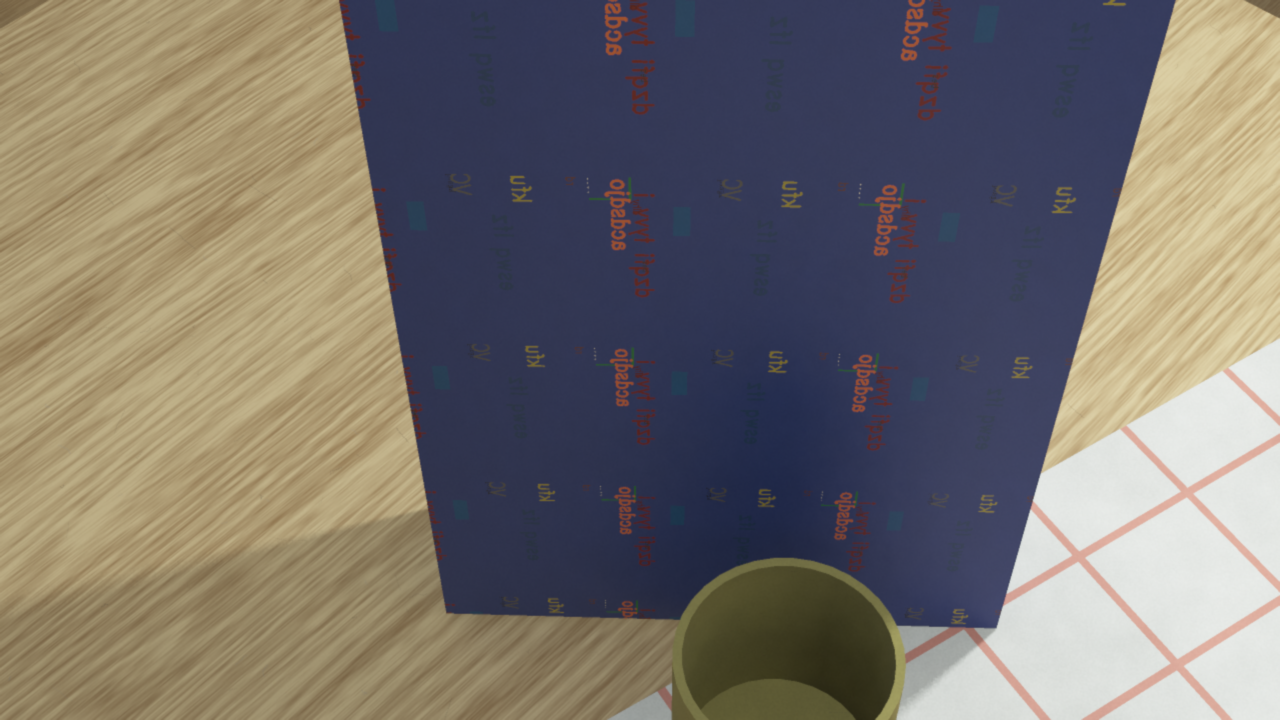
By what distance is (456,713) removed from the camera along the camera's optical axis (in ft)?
2.152

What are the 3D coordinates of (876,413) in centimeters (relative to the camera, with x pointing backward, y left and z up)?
(-57.2, -7.3, -1.6)

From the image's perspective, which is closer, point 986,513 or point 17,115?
point 986,513

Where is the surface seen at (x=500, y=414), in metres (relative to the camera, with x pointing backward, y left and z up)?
(-0.579, 0.044, -0.017)

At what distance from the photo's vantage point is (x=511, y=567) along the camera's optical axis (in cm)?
65.0

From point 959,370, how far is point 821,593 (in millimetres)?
96

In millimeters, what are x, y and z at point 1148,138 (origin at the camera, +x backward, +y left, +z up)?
(-829, -227, 99)

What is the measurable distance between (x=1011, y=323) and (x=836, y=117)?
0.099 m

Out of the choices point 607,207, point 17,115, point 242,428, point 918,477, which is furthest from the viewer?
point 17,115

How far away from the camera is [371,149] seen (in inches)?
19.24

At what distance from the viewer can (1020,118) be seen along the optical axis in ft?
1.547

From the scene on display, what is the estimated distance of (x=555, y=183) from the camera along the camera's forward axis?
1.628ft

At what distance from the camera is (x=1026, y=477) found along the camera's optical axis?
596 millimetres

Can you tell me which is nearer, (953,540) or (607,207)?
(607,207)

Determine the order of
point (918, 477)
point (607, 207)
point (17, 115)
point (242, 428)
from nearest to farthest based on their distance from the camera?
point (607, 207), point (918, 477), point (242, 428), point (17, 115)

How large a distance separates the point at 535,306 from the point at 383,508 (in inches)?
7.84

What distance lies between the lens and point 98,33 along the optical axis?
2.878ft

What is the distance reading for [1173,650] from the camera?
0.666 m

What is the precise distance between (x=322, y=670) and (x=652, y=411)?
177 mm

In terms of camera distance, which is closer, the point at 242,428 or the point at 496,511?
the point at 496,511

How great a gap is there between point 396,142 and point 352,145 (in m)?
0.352

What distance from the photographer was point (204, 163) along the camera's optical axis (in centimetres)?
82.4

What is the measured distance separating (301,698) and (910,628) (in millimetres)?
220
